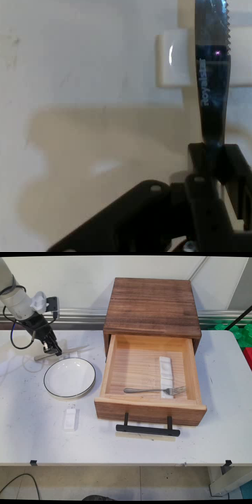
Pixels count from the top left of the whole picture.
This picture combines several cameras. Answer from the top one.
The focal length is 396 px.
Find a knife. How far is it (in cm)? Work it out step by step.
Location: (211, 52)
Edge pixels: (195, 43), (230, 42)
Apparent span = sqrt((230 - 195)**2 + (43 - 42)**2) = 35 px
True span ~ 1.5 cm
Distance = focal length * true span / apparent span = 396 * 1.5 / 35 = 17.0 cm
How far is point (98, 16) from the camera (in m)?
0.231
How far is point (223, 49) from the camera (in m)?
0.170
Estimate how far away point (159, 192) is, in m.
0.132
